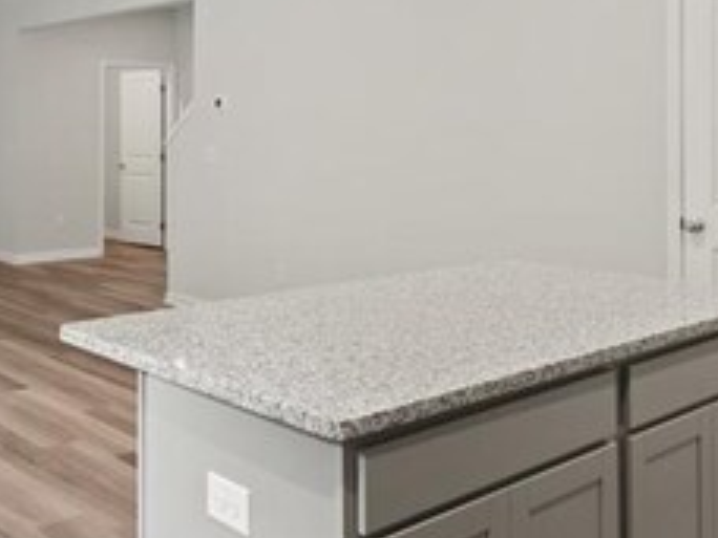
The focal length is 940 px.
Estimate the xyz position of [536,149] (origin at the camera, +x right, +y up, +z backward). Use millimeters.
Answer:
(859, 595, -4503)

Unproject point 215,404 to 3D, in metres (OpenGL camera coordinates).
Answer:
(-0.25, -0.23, -1.70)

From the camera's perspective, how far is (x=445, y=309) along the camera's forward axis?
2.24 meters

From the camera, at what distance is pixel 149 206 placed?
11066 millimetres

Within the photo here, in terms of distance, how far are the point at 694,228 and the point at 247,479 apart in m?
2.83

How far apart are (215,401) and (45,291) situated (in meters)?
6.63

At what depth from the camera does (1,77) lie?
373 inches

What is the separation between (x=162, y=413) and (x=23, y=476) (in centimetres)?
223

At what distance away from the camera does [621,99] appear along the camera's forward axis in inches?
163

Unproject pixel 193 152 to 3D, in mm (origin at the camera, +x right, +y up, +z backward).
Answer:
(-1220, 886, -6886)

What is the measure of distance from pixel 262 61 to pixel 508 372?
4.76 metres

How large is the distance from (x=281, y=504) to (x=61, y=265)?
821cm

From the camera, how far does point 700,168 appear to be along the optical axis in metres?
3.89

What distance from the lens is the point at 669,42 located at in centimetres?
390

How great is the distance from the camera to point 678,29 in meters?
3.87

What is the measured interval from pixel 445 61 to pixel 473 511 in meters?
3.60

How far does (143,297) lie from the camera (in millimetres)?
7608

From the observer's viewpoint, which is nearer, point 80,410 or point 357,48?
point 80,410

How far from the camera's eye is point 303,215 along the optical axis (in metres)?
5.94
